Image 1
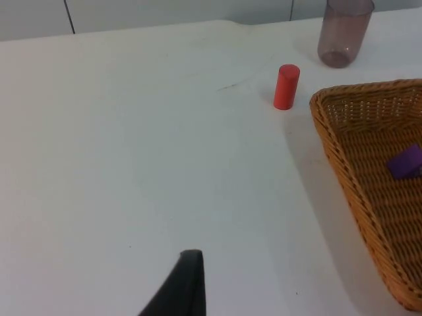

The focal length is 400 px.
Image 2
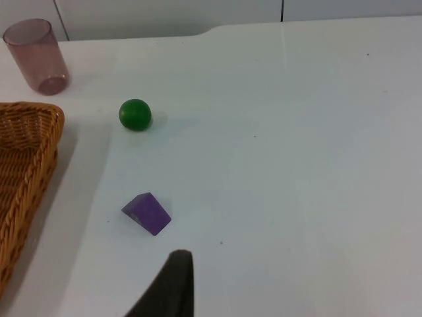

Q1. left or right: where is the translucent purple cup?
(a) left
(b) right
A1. a

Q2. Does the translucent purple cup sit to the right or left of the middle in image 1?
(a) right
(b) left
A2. a

